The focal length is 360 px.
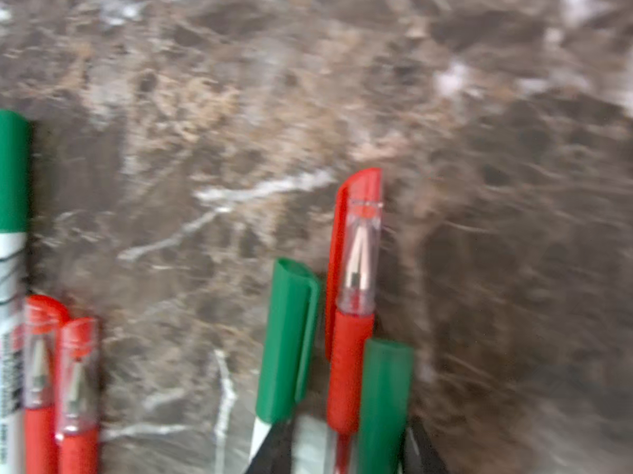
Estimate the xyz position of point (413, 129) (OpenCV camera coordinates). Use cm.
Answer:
(2.7, -2.8, 9.5)

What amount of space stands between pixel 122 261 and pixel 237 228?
0.048m

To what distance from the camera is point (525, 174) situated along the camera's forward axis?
8.6 cm

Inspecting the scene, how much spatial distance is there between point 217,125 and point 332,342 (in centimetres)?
7.3

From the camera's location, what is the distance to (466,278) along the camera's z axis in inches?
3.65

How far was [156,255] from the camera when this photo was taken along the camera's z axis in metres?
0.127

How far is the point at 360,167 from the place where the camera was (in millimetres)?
101

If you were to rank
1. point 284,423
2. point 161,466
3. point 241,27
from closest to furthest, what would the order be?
point 284,423, point 241,27, point 161,466

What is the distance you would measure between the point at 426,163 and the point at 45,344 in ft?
0.472

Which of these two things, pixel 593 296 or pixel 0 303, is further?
pixel 0 303

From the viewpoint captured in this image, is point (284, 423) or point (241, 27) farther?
point (241, 27)

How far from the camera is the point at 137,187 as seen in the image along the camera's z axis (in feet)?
0.422

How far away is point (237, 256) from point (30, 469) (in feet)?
0.353

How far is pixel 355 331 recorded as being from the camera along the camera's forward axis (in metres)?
0.095

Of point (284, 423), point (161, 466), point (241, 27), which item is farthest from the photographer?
point (161, 466)

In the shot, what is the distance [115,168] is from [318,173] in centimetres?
7.6

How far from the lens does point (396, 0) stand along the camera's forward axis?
0.094m

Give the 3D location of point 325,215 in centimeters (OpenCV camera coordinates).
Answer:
(0.3, -0.6, 10.5)

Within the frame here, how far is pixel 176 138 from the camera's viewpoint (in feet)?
0.399

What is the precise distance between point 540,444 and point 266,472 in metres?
0.069

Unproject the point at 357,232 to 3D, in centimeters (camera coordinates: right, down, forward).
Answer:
(1.1, -0.1, 9.4)

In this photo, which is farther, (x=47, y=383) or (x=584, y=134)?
(x=47, y=383)

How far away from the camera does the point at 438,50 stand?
0.091 metres
